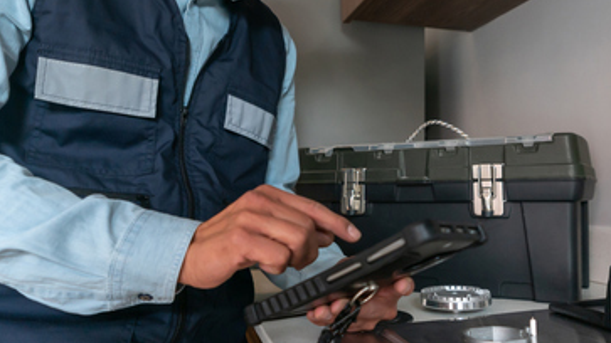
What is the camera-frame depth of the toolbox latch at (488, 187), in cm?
93.1
